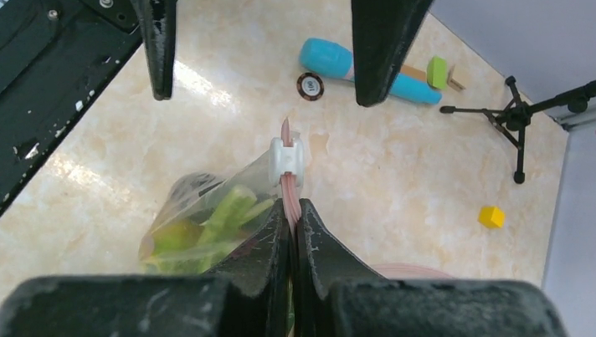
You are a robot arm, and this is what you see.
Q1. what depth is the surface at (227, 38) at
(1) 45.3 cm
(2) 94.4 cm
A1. (1) 45.3 cm

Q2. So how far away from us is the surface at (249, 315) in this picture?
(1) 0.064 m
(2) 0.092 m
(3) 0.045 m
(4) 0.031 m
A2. (3) 0.045 m

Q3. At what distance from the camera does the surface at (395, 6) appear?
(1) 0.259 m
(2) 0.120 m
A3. (2) 0.120 m

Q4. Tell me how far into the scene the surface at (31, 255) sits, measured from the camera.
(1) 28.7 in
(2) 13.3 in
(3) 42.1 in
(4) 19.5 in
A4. (2) 13.3 in

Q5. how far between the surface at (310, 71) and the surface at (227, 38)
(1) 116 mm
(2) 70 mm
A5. (1) 116 mm

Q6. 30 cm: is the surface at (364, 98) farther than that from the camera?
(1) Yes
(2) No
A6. (2) No

